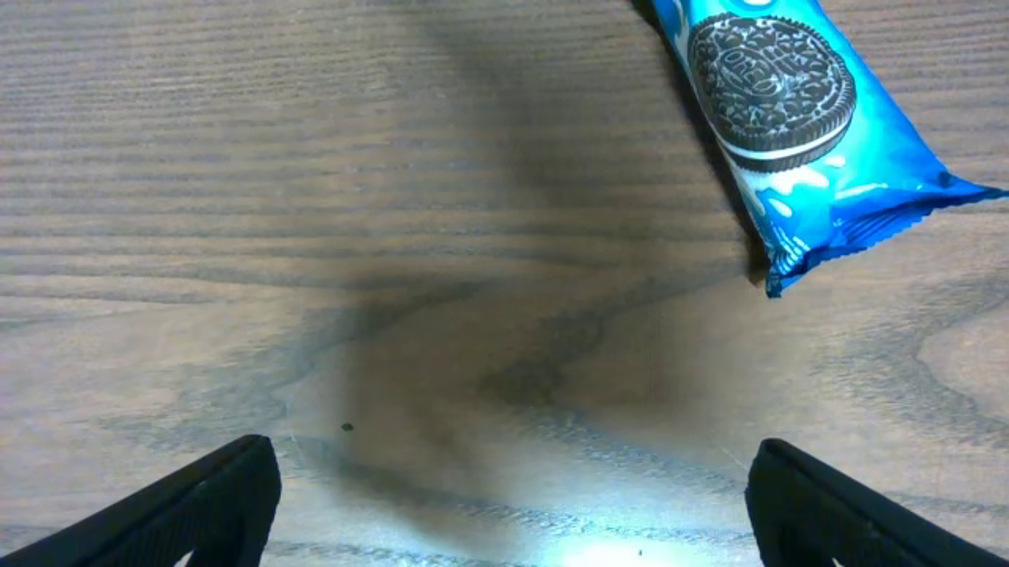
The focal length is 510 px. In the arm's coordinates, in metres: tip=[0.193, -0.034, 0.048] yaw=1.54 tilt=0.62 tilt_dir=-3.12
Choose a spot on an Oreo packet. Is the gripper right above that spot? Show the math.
Oreo packet: pixel (789, 118)
Going straight down, the gripper lands at: (513, 427)
Error right in the image ≈ 0.069 m
Error up in the image ≈ 0.079 m
Image right, in the arm's axes = (cos(yaw), sin(yaw)) = (cos(1.54), sin(1.54)) = (0.031, 1.000)
Image up, in the arm's axes = (-sin(yaw), cos(yaw)) = (-1.000, 0.031)
Move = error right * image right + error up * image up = 0.069 * (0.031, 1.000) + 0.079 * (-1.000, 0.031) = (-0.077, 0.071) m
New position = tip + move = (0.193, -0.034) + (-0.077, 0.071) = (0.116, 0.037) m
Length of the move = sqrt((-0.077)^2 + 0.071^2) = 0.105 m
Lined up (within 0.02 m)? 0.105 >= 0.02, so no
